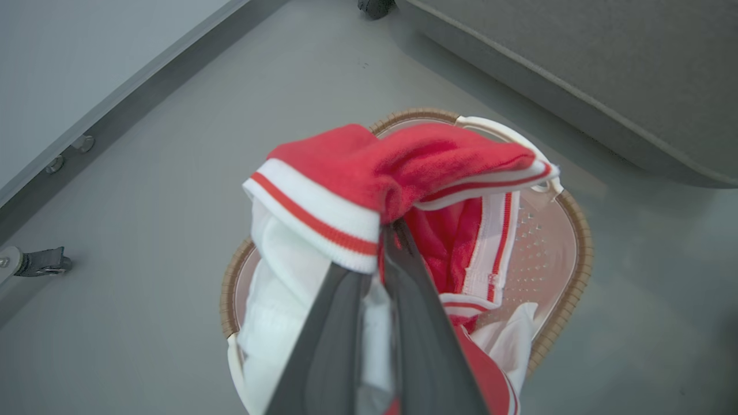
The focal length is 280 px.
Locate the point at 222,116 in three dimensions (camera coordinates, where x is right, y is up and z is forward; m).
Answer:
(-0.276, 0.156, 0.530)

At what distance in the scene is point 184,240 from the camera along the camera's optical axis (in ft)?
1.46

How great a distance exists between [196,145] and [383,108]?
1.133ft

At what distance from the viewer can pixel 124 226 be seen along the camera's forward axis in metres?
0.47

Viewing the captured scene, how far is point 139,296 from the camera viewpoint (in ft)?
1.38

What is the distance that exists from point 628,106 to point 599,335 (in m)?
0.27

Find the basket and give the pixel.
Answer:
(576,253)

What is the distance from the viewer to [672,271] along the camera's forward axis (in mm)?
346

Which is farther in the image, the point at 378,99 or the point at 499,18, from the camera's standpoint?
the point at 378,99

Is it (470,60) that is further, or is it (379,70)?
(379,70)

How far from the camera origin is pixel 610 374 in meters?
0.32

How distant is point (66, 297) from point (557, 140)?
82.7 cm

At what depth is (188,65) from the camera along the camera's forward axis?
1.914ft

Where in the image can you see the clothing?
[404,167]

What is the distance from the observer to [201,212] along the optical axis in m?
0.46

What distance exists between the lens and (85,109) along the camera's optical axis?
1.416 ft

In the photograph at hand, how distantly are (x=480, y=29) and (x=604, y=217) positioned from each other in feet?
1.01

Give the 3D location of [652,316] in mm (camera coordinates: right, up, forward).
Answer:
(354, -147, 332)

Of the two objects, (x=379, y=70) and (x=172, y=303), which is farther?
(x=379, y=70)
